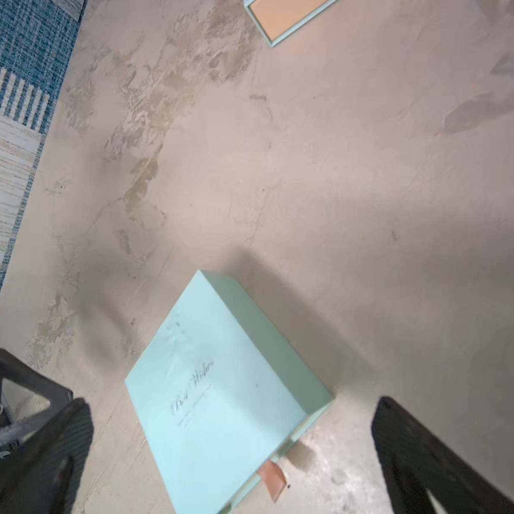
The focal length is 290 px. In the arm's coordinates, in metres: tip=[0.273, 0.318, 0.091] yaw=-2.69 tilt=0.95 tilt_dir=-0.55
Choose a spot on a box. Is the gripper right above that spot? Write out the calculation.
Box: pixel (225, 390)
Spot straight below the gripper: (289, 401)
Error right in the picture: about -0.035 m
Error up in the picture: about 0.001 m
Picture right, in the arm's axes = (cos(yaw), sin(yaw)) = (cos(-2.69), sin(-2.69)) = (-0.900, -0.436)
Picture up, in the arm's axes = (-sin(yaw), cos(yaw)) = (0.436, -0.900)
Move = error right * picture right + error up * picture up = -0.035 * (-0.900, -0.436) + 0.001 * (0.436, -0.900) = (0.032, 0.014) m
New position = tip + move = (0.273, 0.318) + (0.032, 0.014) = (0.305, 0.332) m
Distance to move = sqrt(0.032^2 + 0.014^2) = 0.035 m
Lined up (within 0.02 m)? 0.035 >= 0.02, so no
